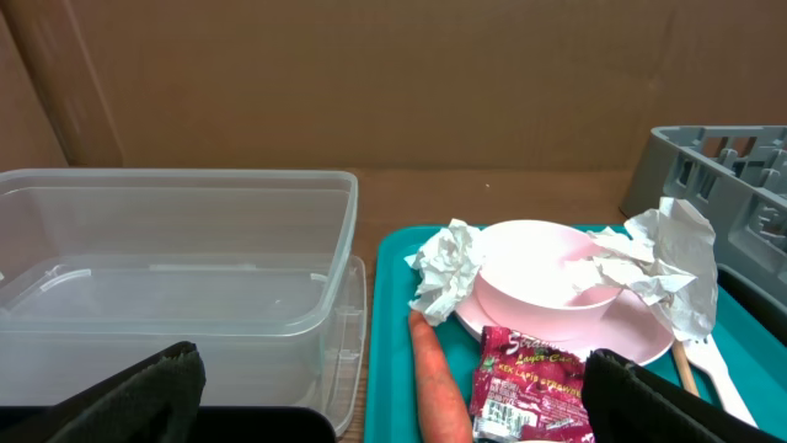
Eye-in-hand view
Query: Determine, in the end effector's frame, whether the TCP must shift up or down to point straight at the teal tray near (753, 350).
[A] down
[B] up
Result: A
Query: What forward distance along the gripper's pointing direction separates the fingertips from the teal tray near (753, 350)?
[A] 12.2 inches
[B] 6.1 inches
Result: B
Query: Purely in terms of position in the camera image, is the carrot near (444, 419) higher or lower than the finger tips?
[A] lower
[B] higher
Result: A
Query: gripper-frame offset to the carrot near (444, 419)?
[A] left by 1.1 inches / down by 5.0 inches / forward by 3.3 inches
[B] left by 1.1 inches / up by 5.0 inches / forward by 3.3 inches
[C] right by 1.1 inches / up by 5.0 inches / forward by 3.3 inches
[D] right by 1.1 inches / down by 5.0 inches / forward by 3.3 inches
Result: D
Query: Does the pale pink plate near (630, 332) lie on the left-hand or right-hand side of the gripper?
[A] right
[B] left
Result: A
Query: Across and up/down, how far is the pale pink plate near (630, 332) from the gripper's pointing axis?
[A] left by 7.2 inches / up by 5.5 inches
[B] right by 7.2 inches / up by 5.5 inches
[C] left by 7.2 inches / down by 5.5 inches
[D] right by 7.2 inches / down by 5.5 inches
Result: D
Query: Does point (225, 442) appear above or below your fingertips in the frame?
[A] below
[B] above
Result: A
